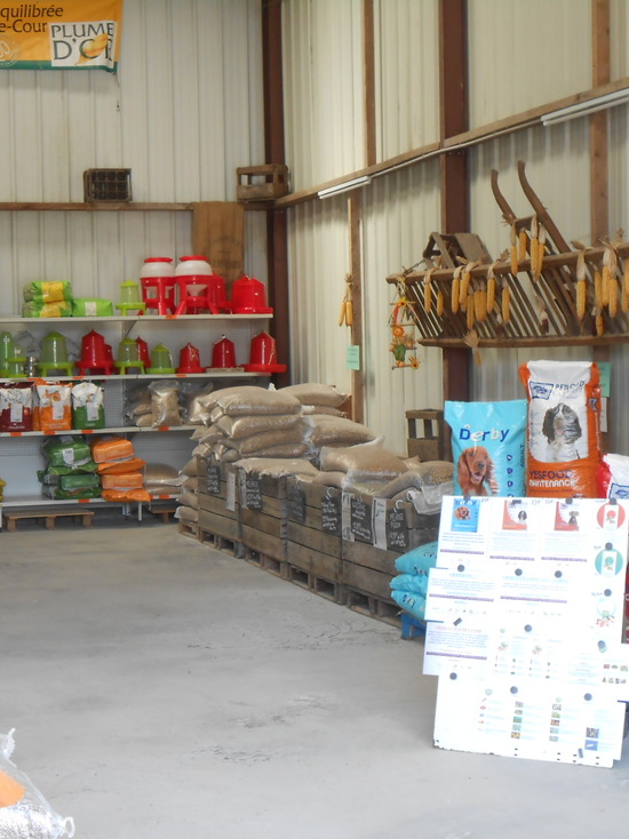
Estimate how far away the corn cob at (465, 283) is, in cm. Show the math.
Edges: (467, 263), (461, 310)
Physical size ≈ 30.3 cm
Apparent size = √((467 - 461)² + (310 - 263)²) = 47 px
Focal length ≈ 1620 px
Depth = focal length · physical size / apparent size = 1620 · 30.3 / 47 = 1044.4 cm
